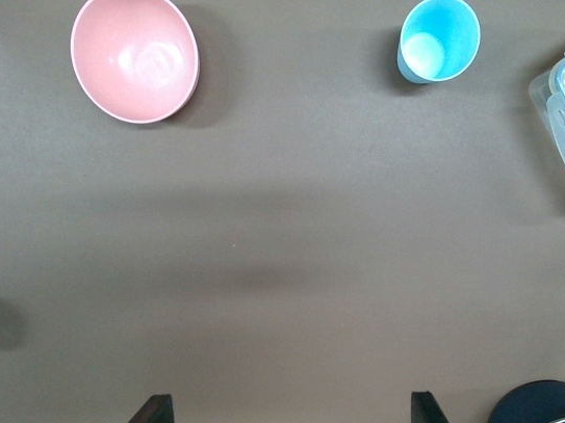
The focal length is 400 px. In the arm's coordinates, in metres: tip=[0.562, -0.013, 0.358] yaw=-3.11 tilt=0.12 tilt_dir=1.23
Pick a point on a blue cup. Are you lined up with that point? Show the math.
Blue cup: pixel (439, 41)
Spot straight below the gripper: (322, 233)
Error right in the picture: about 0.134 m
Error up in the picture: about 0.222 m
Picture right, in the arm's axes = (cos(yaw), sin(yaw)) = (cos(-3.11), sin(-3.11)) = (-1.000, -0.032)
Picture up, in the arm's axes = (-sin(yaw), cos(yaw)) = (0.032, -1.000)
Move = error right * picture right + error up * picture up = 0.134 * (-1.000, -0.032) + 0.222 * (0.032, -1.000) = (-0.127, -0.226) m
Target = tip + move = (0.562, -0.013) + (-0.127, -0.226) = (0.435, -0.239) m
Length of the move = sqrt((-0.127)^2 + (-0.226)^2) = 0.259 m
Lined up (within 0.02 m)? 0.259 >= 0.02, so no
